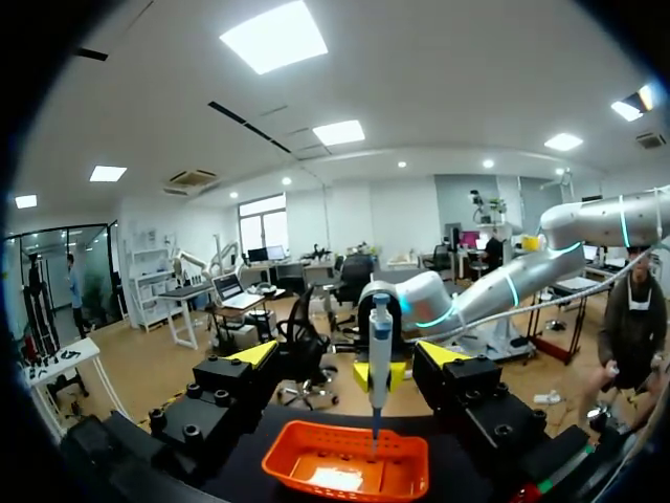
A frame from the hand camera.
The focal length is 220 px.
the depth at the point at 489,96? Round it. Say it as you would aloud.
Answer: one hundred fifty centimetres
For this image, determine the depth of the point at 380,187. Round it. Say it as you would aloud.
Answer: four hundred ninety-two centimetres
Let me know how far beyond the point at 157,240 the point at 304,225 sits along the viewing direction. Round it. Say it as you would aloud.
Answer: two hundred three centimetres
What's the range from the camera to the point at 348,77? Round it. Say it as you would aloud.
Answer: one hundred forty-five centimetres
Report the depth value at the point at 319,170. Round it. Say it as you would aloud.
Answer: three hundred ninety-five centimetres
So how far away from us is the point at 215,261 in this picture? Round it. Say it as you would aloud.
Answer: two hundred seventy-one centimetres
